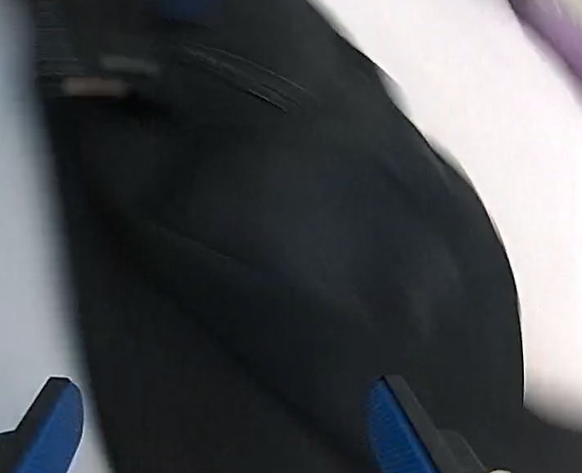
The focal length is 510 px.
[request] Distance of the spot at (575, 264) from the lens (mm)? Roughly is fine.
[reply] 491 millimetres
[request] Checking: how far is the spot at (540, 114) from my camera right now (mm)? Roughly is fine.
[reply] 674 millimetres
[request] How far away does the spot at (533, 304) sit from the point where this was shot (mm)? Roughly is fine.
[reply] 398 millimetres
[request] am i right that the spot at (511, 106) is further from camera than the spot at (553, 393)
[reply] Yes
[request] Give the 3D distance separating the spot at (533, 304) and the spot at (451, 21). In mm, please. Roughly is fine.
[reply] 448 millimetres
